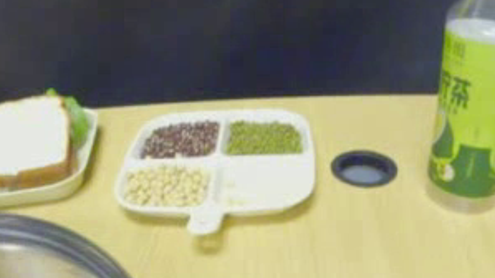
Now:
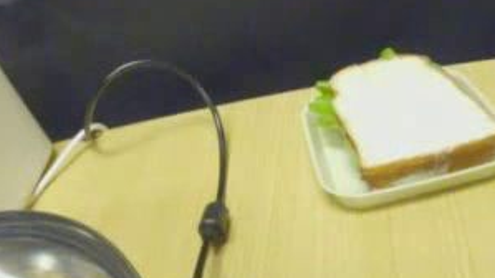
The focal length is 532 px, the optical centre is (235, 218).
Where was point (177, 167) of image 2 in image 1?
out of view
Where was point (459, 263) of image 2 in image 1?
out of view
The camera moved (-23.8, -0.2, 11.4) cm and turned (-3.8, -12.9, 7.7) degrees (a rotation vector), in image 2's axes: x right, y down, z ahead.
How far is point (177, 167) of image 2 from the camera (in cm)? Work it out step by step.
Same point in image 1: out of view, so can't triangulate
Depth by eye ≈ 46.6 cm
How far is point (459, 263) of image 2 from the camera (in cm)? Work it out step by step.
Same point in image 1: out of view, so can't triangulate
Depth by eye ≈ 30.1 cm
